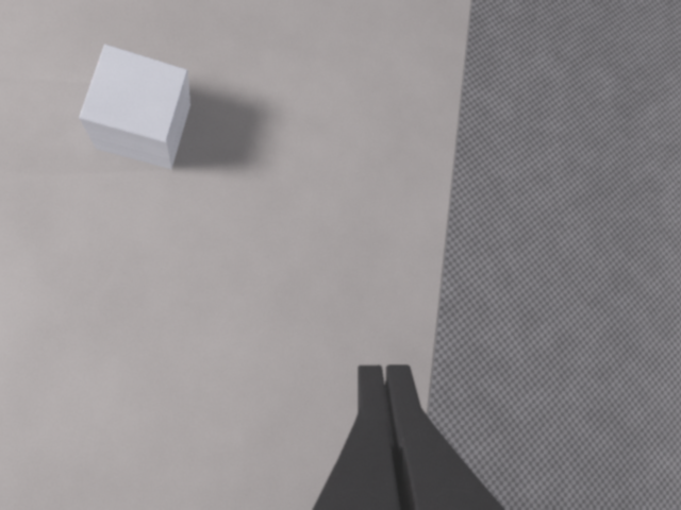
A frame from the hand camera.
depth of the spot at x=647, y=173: 52.5 in
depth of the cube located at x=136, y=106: 8.7 in
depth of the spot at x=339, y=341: 10.3 in
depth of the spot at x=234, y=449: 9.5 in
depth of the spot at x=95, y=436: 9.0 in
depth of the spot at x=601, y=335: 47.7 in
